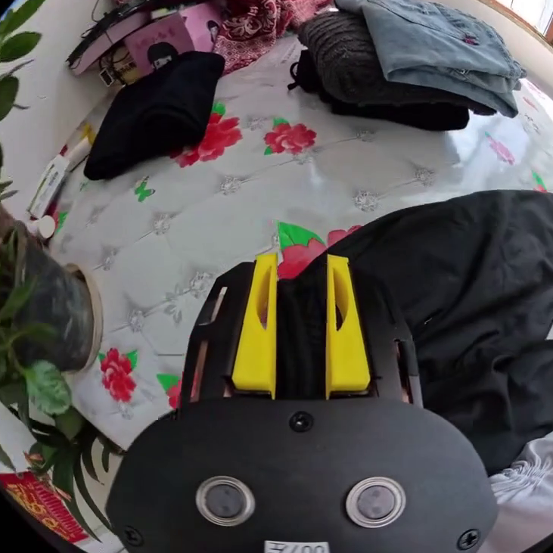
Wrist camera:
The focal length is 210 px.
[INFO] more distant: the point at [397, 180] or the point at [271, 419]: the point at [397, 180]
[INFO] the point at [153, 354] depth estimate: 262 mm
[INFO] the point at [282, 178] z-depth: 284 mm
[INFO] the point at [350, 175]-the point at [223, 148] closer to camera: the point at [350, 175]
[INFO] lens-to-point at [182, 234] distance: 289 mm
